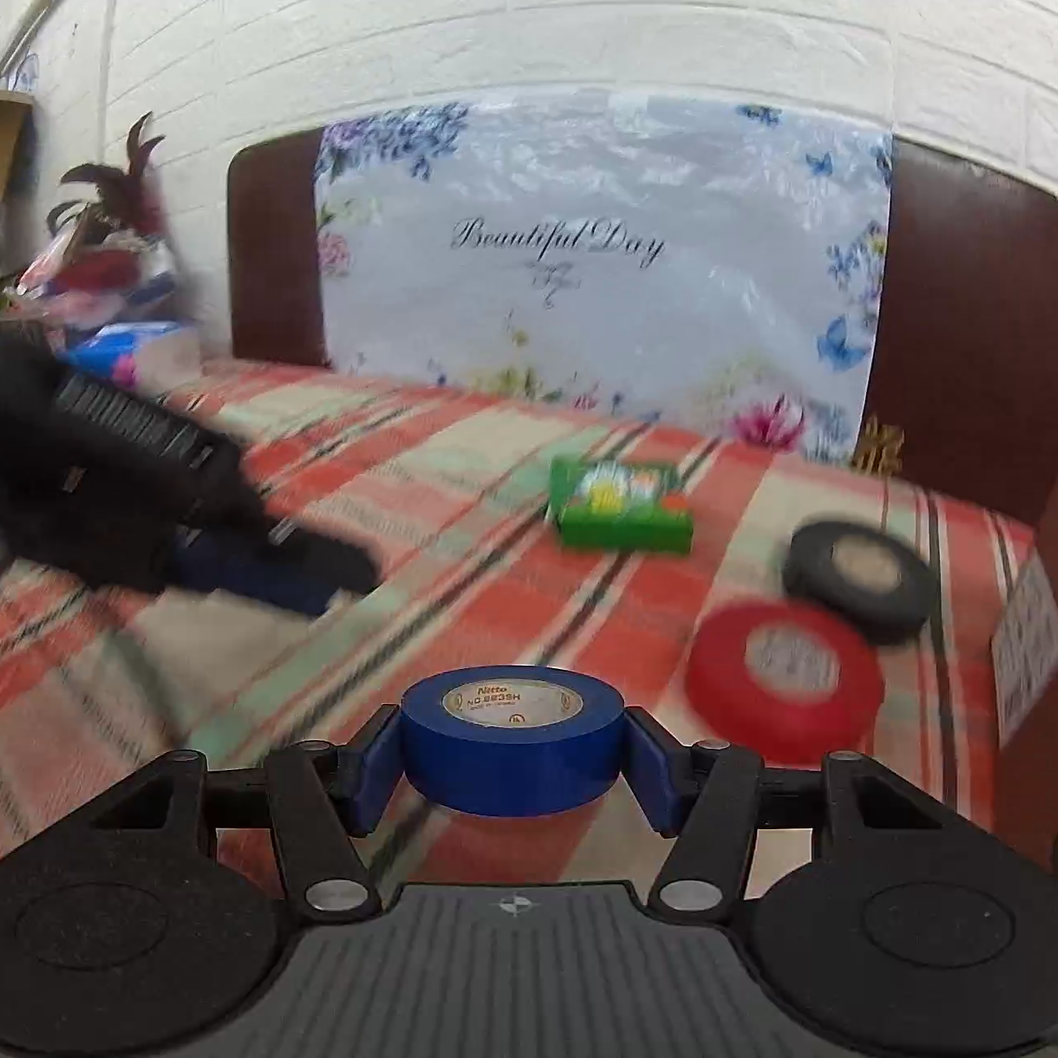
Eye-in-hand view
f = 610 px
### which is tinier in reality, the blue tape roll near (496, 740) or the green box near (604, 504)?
blue tape roll

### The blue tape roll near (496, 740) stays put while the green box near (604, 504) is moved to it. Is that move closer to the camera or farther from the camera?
closer

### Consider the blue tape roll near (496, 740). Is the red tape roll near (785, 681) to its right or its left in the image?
right

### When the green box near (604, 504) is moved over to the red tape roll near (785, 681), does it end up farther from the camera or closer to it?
closer

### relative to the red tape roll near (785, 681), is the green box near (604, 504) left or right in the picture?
left

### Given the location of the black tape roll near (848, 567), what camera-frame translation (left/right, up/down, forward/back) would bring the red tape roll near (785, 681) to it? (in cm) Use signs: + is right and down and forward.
(6, -4, 5)

